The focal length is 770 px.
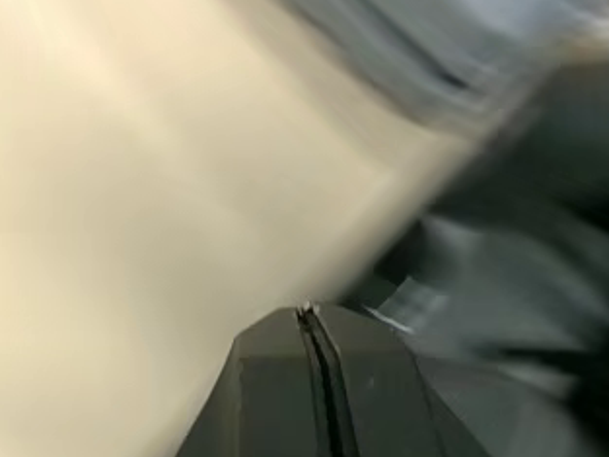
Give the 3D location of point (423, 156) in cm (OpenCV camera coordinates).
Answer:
(3.1, -1.9, 21.1)

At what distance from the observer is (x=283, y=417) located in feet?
0.225

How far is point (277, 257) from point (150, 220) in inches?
1.27

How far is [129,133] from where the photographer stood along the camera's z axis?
0.188 m

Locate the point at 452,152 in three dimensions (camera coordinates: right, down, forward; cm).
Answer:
(3.9, -2.0, 21.2)

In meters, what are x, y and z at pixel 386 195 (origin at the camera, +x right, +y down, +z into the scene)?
(0.021, -0.008, 0.205)

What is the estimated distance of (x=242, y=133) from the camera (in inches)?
7.76

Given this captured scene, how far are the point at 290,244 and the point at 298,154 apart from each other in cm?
2.4

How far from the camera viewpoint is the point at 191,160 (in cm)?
19.1

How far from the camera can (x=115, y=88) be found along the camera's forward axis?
19.0 centimetres

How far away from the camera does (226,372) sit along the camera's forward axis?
0.079m

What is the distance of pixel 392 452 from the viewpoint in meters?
0.065

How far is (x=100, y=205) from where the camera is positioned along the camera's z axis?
181 mm

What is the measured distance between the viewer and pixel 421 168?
0.210m
